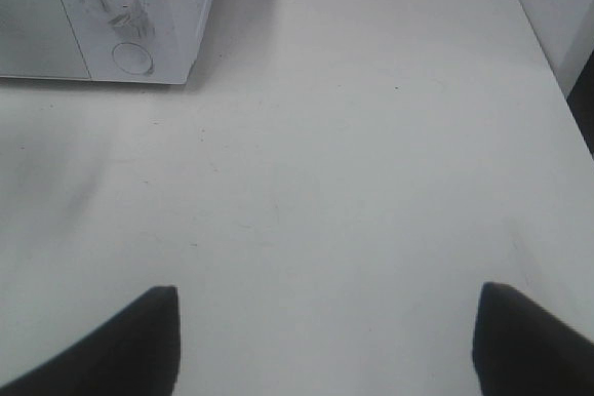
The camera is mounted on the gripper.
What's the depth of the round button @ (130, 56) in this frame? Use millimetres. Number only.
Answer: 486
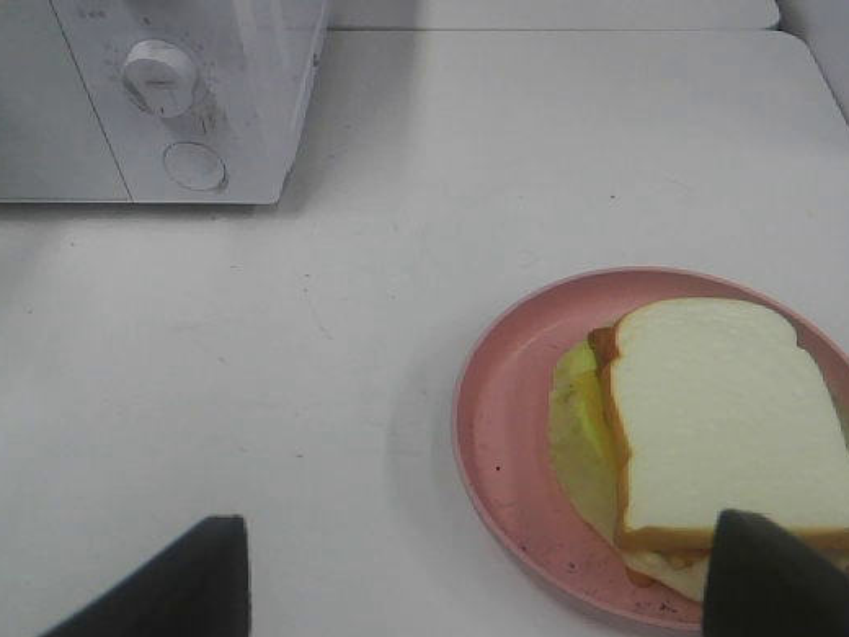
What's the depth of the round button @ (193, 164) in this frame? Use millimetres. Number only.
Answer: 494
